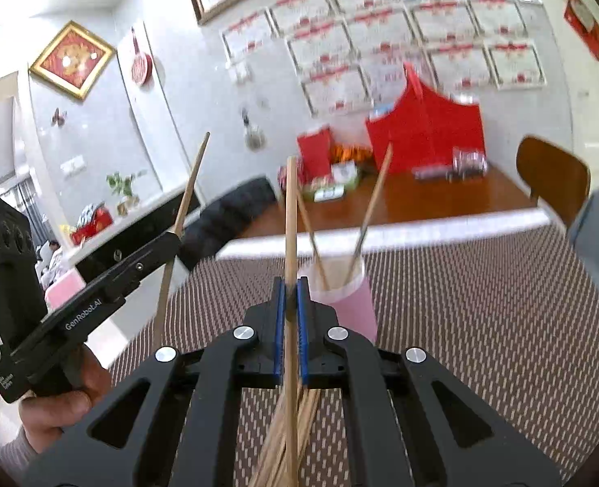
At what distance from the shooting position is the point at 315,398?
0.823 feet

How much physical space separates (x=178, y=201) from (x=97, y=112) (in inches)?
33.28

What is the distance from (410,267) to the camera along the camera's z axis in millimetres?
390

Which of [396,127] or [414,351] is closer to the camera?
[414,351]

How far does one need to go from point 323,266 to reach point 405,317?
0.453 feet

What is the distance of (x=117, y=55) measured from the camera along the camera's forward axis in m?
1.02

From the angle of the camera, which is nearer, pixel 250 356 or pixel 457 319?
pixel 250 356

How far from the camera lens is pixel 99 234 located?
2.954 feet

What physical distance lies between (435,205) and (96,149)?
67.10 inches

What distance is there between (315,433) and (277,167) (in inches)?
44.30

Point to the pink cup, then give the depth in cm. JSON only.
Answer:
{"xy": [357, 309], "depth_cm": 26.1}

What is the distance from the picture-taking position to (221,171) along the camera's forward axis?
1.31 metres

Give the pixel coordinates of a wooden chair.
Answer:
(554,174)

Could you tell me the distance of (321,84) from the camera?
88.0 centimetres

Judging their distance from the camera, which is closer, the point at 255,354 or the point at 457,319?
the point at 255,354

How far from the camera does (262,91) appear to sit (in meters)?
0.98

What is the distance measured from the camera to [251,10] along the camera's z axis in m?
0.75

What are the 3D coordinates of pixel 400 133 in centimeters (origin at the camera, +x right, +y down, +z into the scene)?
(33.2, -35.0, 71.2)

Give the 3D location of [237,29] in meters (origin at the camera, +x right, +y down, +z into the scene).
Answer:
(-0.280, -0.984, 0.820)

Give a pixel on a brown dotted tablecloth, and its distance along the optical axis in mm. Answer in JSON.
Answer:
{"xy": [473, 317], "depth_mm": 260}
